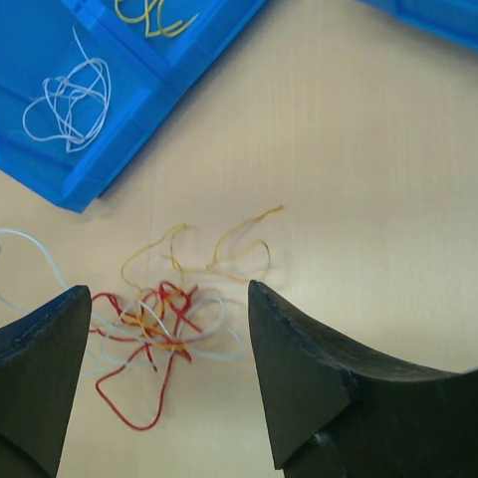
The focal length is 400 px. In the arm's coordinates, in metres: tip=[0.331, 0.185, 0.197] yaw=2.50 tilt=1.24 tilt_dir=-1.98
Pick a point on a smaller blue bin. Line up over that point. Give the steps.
Smaller blue bin: at (11, 44)
Spot straight below the gripper: (305, 324)
Offset right in the image ≈ -0.280 m
Offset up in the image ≈ 0.329 m
Image right, in the arm's axes = (cos(yaw), sin(yaw)) = (cos(2.50), sin(2.50)) = (-0.801, 0.598)
Image up, in the arm's axes = (-sin(yaw), cos(yaw)) = (-0.598, -0.801)
Move = offset right × image right + offset up × image up = -0.280 × (-0.801, 0.598) + 0.329 × (-0.598, -0.801) = (0.028, -0.431) m
Target = tip + move = (0.331, 0.185) + (0.028, -0.431) = (0.359, -0.246) m
Length of the move = √(0.028² + (-0.431)²) = 0.432 m
Lined up before the move (within 0.02 m)? 0.432 ≥ 0.02, so no
